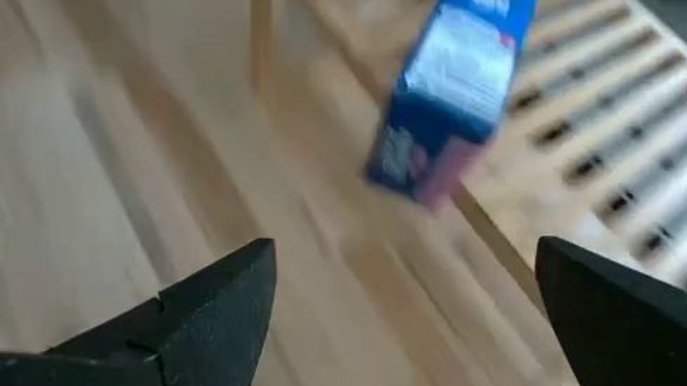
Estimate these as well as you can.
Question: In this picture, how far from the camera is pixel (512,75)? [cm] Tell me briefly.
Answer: About 18.1 cm.

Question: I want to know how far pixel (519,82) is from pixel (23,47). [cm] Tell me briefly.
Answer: Just about 45.3 cm.

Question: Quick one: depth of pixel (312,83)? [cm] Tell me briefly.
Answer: Maybe 48.1 cm.

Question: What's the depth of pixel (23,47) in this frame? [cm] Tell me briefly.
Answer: Depth: 44.5 cm.

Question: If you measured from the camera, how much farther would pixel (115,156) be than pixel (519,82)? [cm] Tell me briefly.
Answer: by 11.9 cm

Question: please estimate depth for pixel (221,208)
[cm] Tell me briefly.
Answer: Estimated at 39.7 cm.

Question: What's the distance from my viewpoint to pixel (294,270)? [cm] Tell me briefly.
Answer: Estimated at 38.0 cm.

